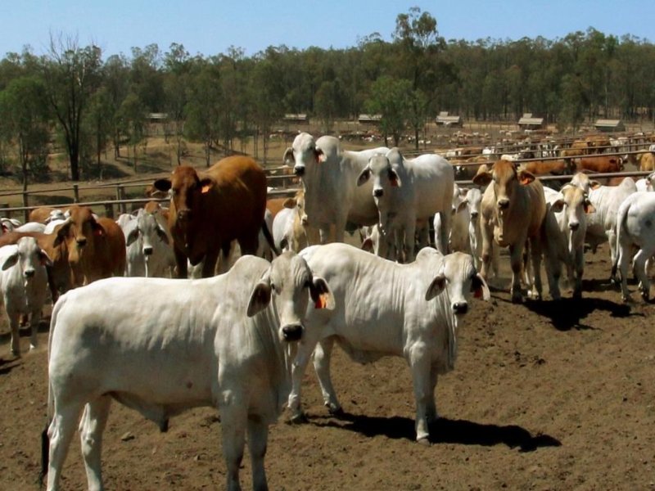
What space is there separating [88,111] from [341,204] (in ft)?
145

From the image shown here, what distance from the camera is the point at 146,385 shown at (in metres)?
6.60

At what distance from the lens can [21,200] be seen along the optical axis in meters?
38.5

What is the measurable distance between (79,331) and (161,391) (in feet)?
2.33

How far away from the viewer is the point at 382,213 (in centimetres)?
1331

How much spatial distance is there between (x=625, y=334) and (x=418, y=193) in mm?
3914

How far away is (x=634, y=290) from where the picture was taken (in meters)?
13.8

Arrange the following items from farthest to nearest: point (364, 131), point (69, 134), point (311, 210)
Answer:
point (364, 131), point (69, 134), point (311, 210)

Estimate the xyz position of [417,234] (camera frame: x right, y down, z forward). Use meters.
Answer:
(1.51, -0.18, 15.84)

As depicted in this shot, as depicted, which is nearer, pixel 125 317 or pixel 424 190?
pixel 125 317

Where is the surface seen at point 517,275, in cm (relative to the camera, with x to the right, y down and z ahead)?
(257, 41, 1286)

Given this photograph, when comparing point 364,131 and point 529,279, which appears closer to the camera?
point 529,279

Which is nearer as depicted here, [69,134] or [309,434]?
[309,434]

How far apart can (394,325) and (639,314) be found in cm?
492

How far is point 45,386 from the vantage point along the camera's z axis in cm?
1084

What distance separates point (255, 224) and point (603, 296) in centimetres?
503

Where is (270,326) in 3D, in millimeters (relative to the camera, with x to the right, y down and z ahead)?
(-401, 574, 6680)

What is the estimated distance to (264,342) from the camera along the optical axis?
6.64m

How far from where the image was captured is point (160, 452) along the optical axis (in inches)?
332

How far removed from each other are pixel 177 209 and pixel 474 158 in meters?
21.0

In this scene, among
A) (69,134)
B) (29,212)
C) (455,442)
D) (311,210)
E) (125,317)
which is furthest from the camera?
(69,134)

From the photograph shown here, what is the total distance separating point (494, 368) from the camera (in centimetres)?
1022

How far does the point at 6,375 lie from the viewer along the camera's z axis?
11.7 m
